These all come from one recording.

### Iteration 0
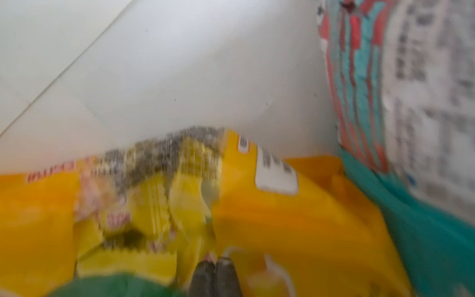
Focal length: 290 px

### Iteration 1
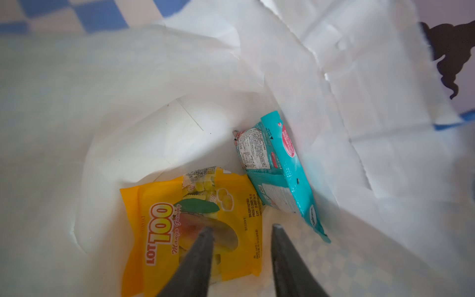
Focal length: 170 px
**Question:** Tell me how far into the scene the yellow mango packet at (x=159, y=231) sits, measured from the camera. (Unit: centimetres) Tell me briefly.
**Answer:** Somewhere near 21.6 centimeters.

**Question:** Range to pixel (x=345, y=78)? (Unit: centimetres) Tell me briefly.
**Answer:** Roughly 10.2 centimeters from the viewpoint.


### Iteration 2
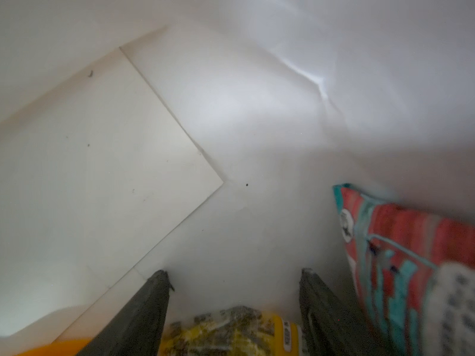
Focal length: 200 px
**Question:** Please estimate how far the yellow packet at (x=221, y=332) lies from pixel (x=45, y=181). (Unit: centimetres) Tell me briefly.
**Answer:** It comes to 10.0 centimeters.

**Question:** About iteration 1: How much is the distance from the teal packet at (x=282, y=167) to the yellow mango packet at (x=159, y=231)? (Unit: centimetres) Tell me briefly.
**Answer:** Best guess: 18.0 centimeters.

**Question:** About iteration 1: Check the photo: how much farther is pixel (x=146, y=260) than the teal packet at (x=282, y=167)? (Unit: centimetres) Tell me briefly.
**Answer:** Roughly 4.5 centimeters farther from the camera.

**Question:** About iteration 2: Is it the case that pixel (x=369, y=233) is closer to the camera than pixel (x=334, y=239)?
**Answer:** yes

